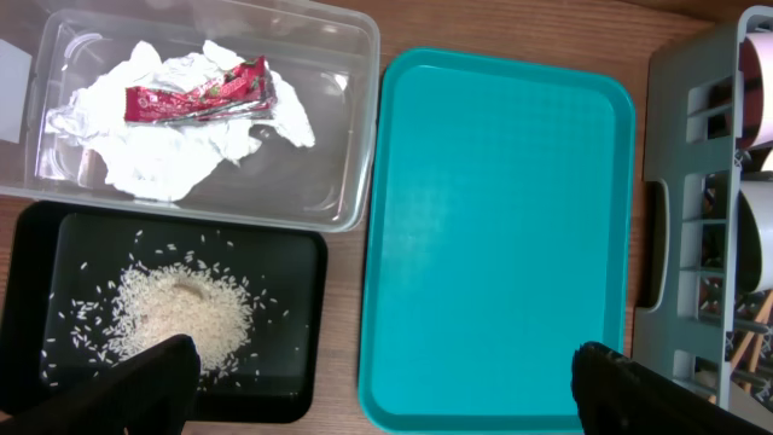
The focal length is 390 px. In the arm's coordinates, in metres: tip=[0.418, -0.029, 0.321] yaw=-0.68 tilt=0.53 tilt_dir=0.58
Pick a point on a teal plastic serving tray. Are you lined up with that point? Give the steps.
Teal plastic serving tray: pixel (498, 237)
Going straight down, the gripper lands at: (332, 264)
Error right in the picture ≈ 0.185 m
Error up in the picture ≈ 0.030 m
Picture right, in the arm's axes = (cos(yaw), sin(yaw)) = (cos(-0.68), sin(-0.68)) = (0.778, -0.629)
Picture up, in the arm's axes = (-sin(yaw), cos(yaw)) = (0.629, 0.778)
Move = error right × picture right + error up × picture up = 0.185 × (0.778, -0.629) + 0.030 × (0.629, 0.778) = (0.163, -0.093) m
New position = tip + move = (0.418, -0.029) + (0.163, -0.093) = (0.581, -0.122) m
Length of the move = √(0.163² + (-0.093)²) = 0.188 m
Lined up (within 0.02 m)? 0.188 ≥ 0.02, so no
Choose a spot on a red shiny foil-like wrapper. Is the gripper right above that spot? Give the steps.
Red shiny foil-like wrapper: pixel (234, 96)
Going straight down, the gripper lands at: (332, 264)
Error right in the picture ≈ -0.095 m
Error up in the picture ≈ 0.159 m
Picture right, in the arm's axes = (cos(yaw), sin(yaw)) = (cos(-0.68), sin(-0.68)) = (0.778, -0.629)
Picture up, in the arm's axes = (-sin(yaw), cos(yaw)) = (0.629, 0.778)
Move = error right × picture right + error up × picture up = -0.095 × (0.778, -0.629) + 0.159 × (0.629, 0.778) = (0.026, 0.183) m
New position = tip + move = (0.418, -0.029) + (0.026, 0.183) = (0.444, 0.154) m
Length of the move = √(0.026² + 0.183²) = 0.185 m
Lined up (within 0.02 m)? 0.185 ≥ 0.02, so no
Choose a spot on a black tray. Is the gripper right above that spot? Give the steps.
Black tray: pixel (70, 236)
Going straight down, the gripper lands at: (332, 264)
Error right in the picture ≈ -0.253 m
Error up in the picture ≈ 0.027 m
Picture right, in the arm's axes = (cos(yaw), sin(yaw)) = (cos(-0.68), sin(-0.68)) = (0.778, -0.629)
Picture up, in the arm's axes = (-sin(yaw), cos(yaw)) = (0.629, 0.778)
Move = error right × picture right + error up × picture up = -0.253 × (0.778, -0.629) + 0.027 × (0.629, 0.778) = (-0.180, 0.180) m
New position = tip + move = (0.418, -0.029) + (-0.180, 0.180) = (0.238, 0.151) m
Length of the move = √((-0.180)² + 0.180²) = 0.255 m
Lined up (within 0.02 m)? 0.255 ≥ 0.02, so no
